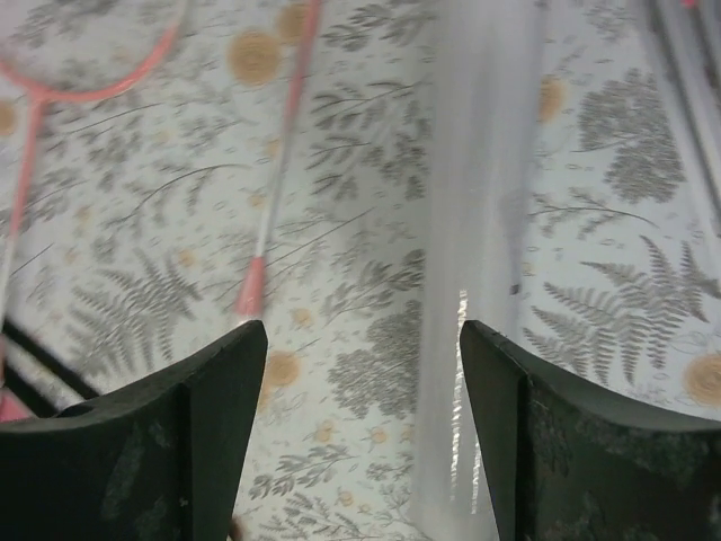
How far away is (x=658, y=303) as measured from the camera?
12.35 inches

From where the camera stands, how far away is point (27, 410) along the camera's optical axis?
0.402 metres

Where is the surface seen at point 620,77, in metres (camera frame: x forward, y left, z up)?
(0.289, -0.169, 0.131)

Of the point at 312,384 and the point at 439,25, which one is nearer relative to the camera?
the point at 439,25

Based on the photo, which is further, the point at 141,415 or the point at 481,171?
the point at 481,171

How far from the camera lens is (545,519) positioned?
0.080 m

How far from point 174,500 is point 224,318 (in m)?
0.297

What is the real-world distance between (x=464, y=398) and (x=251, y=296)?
7.27 inches

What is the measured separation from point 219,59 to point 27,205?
21.1 centimetres

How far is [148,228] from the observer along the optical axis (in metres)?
0.360

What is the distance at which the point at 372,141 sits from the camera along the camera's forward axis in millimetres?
321

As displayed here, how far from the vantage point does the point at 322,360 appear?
360 millimetres

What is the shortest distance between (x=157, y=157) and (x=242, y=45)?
4.29 inches

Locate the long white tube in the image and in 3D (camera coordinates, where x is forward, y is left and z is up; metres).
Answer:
(479, 169), at (0.314, -0.081, 0.075)

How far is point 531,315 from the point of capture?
329 millimetres

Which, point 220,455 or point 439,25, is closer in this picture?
point 220,455

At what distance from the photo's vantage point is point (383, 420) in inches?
14.29

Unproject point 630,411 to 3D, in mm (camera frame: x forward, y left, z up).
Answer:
(73, -45, -23)
